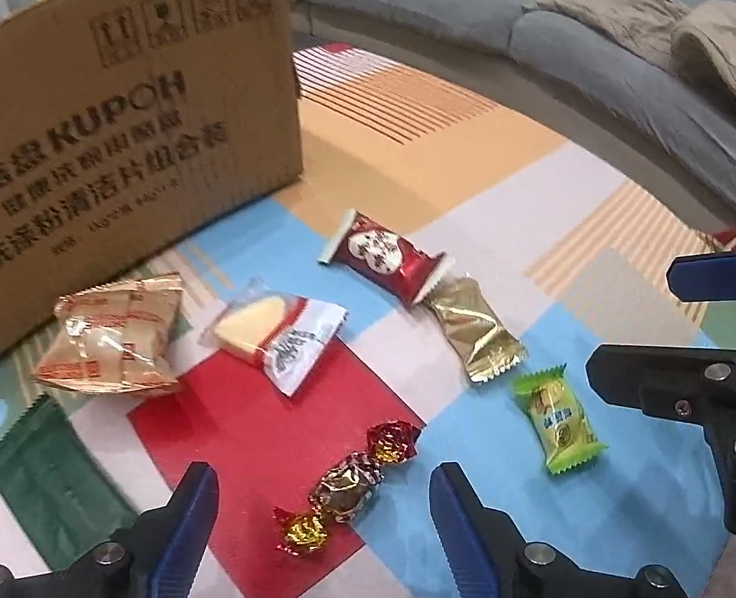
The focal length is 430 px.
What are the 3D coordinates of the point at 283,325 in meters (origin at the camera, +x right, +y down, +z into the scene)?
(-0.036, 0.011, 0.182)

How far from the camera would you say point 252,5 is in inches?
6.33

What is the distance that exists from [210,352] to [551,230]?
0.207 metres

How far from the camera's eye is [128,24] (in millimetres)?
129

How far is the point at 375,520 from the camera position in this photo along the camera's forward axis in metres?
0.142

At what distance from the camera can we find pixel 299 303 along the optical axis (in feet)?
0.628

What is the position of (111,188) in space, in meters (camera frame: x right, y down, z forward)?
(-0.117, -0.056, 0.172)

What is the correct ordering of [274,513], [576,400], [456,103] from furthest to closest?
[456,103] → [576,400] → [274,513]

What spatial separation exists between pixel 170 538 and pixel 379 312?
0.144m

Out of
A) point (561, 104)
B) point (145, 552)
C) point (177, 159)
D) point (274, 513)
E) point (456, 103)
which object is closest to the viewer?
point (145, 552)

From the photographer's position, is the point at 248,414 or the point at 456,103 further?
the point at 456,103

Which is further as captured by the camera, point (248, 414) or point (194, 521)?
point (248, 414)

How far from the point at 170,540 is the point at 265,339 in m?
0.109

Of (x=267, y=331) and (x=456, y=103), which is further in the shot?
(x=456, y=103)

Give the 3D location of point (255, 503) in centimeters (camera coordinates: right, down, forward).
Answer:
(-4.1, 7.5, 14.3)

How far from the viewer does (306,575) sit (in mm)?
128

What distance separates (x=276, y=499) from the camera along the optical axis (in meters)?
0.145

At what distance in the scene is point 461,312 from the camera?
191 millimetres

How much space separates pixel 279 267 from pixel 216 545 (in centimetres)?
13.6

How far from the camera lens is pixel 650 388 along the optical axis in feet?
0.299

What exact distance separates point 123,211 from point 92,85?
69 mm

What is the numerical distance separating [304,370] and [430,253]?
3.86 inches

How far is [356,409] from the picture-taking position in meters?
0.170
